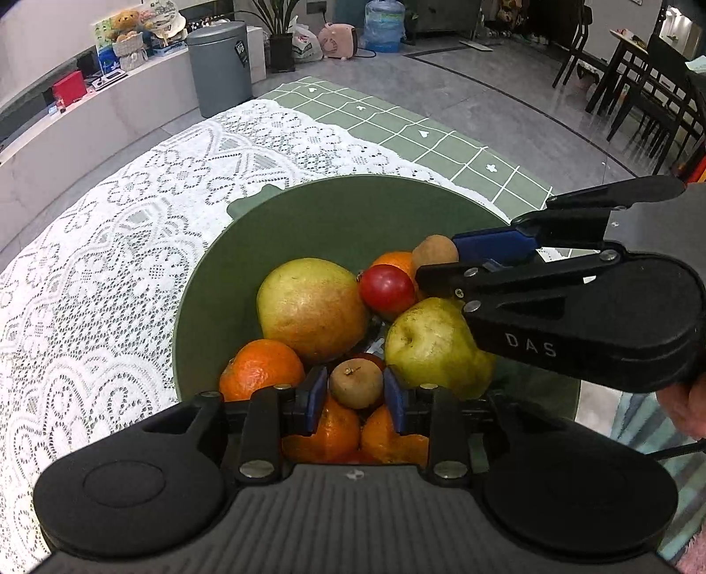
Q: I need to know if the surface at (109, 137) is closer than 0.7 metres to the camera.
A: No.
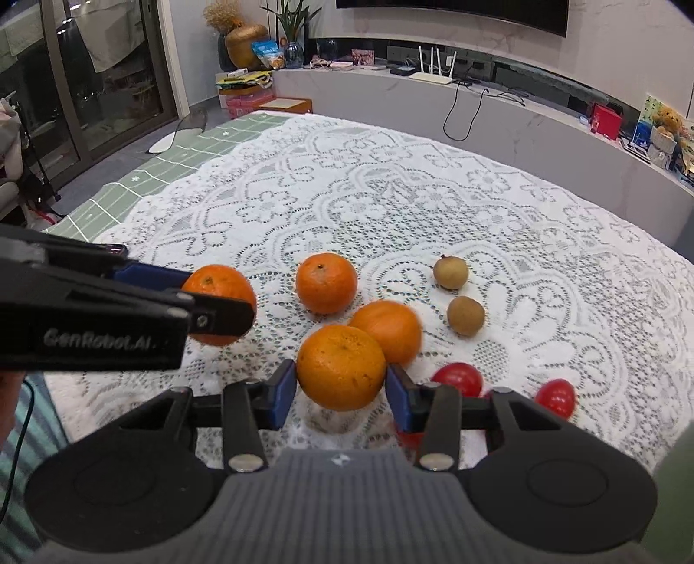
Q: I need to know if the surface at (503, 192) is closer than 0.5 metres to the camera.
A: Yes.
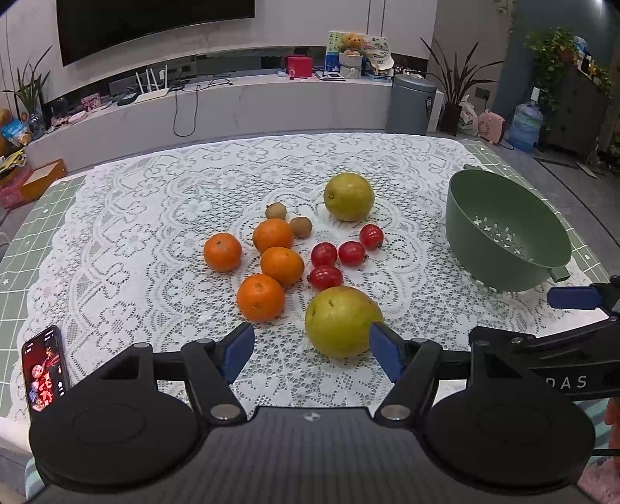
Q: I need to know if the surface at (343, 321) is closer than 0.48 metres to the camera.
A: Yes.
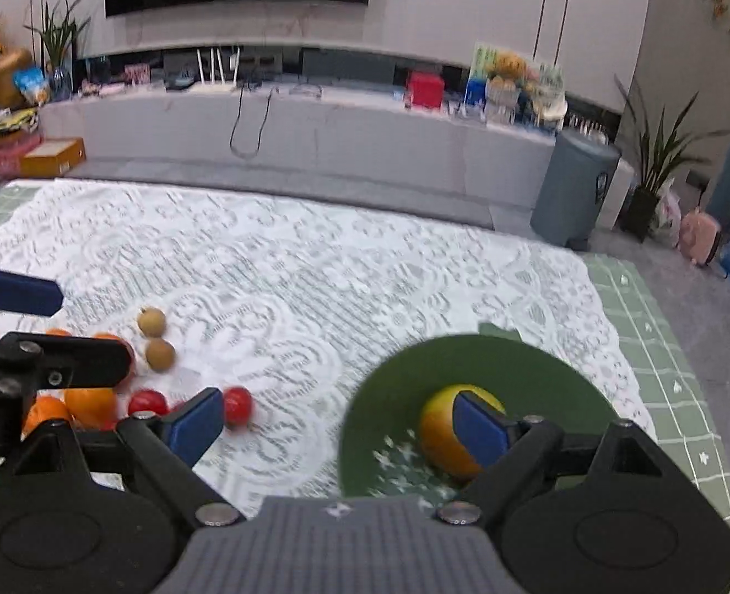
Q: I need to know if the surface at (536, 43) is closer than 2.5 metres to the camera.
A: Yes.
